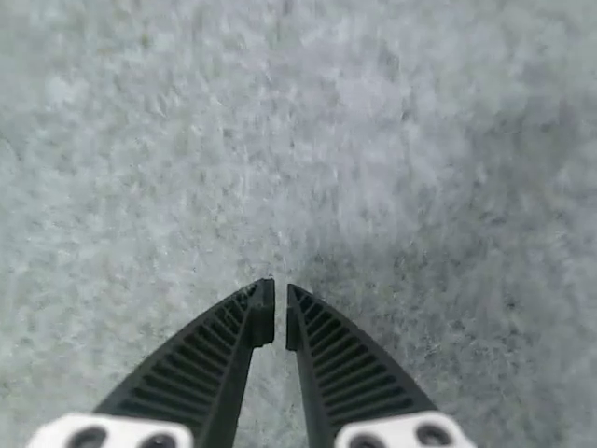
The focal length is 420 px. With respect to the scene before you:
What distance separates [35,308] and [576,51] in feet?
0.774

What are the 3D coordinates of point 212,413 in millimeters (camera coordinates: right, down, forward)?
(-18, 36, 81)

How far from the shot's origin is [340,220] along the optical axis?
16.0 centimetres

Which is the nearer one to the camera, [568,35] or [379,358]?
[379,358]

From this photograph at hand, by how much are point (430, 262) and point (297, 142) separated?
70 mm

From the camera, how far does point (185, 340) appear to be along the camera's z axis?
102 mm

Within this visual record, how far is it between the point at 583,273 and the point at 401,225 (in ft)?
0.218

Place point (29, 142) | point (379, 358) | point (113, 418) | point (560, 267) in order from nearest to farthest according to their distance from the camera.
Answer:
1. point (113, 418)
2. point (379, 358)
3. point (560, 267)
4. point (29, 142)

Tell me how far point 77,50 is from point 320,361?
0.170m

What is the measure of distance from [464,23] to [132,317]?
0.177 metres

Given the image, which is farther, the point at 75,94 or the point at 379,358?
the point at 75,94

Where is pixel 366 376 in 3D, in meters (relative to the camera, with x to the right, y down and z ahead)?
(0.013, 0.034, 0.093)

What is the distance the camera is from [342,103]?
0.171 m

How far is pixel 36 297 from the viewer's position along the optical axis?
15.9cm

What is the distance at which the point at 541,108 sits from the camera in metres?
0.167

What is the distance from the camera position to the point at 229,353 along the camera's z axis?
0.332ft

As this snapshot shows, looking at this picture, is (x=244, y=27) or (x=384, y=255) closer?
(x=384, y=255)

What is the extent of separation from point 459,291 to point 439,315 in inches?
0.45

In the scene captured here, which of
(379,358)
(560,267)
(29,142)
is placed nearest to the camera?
(379,358)

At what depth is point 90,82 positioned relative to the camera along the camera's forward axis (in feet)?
0.586

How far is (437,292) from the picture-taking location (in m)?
0.153

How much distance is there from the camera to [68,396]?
15.0 centimetres

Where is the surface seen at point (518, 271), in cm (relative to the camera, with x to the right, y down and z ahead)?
(7.6, 1.7, 15.3)
